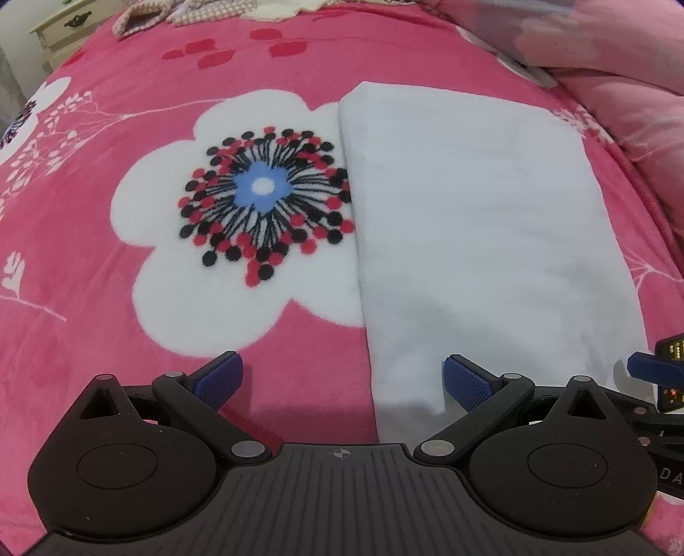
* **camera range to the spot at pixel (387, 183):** 200 millimeters
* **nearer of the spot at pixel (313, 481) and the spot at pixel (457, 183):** The spot at pixel (313, 481)
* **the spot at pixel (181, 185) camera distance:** 209 millimeters
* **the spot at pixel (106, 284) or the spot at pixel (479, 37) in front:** The spot at pixel (106, 284)
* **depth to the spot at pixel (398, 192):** 198 millimeters
